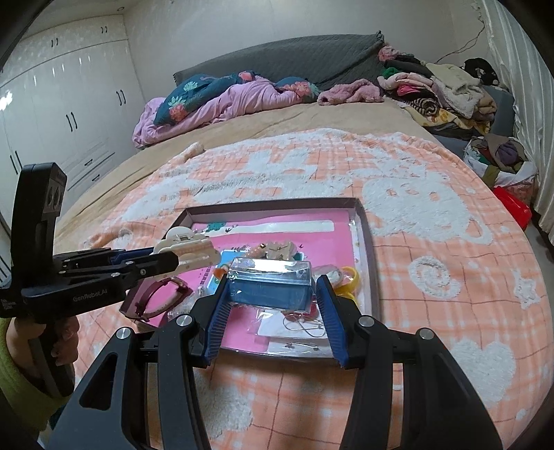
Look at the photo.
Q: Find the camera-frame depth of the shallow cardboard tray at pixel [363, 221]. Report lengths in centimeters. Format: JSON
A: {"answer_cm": 26.5}
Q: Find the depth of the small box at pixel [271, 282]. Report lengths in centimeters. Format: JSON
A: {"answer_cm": 10.0}
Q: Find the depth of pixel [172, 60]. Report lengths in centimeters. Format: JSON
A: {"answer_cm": 172.6}
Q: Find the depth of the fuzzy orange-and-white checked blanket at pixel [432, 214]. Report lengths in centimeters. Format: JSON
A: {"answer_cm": 28.2}
